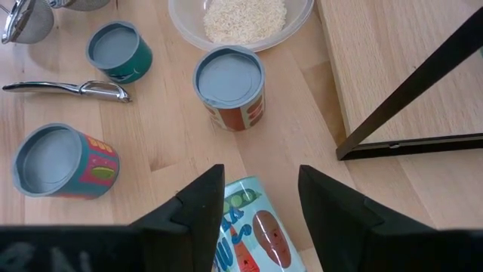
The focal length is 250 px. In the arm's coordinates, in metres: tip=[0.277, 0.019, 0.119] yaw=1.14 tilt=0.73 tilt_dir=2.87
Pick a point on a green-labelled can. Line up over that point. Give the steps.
Green-labelled can: at (253, 226)
Where the gripper would land: (270, 199)
Offset right in the image ≈ -0.013 m
Offset up in the image ≈ -0.020 m
Image right, in the arm's axes = (cos(yaw), sin(yaw)) = (cos(1.14), sin(1.14)) = (0.418, 0.909)
Image up, in the arm's axes = (-sin(yaw), cos(yaw)) = (-0.909, 0.418)
Move = offset right × image right + offset up × image up = -0.013 × (0.418, 0.909) + (-0.020) × (-0.909, 0.418) = (0.013, -0.020) m
Goal = tip + move = (0.277, 0.019) + (0.013, -0.020) = (0.290, -0.001) m
Length of the move = √(0.013² + (-0.020)²) = 0.024 m
Lined up to begin with (within 0.02 m)? 0.024 ≥ 0.02, so no
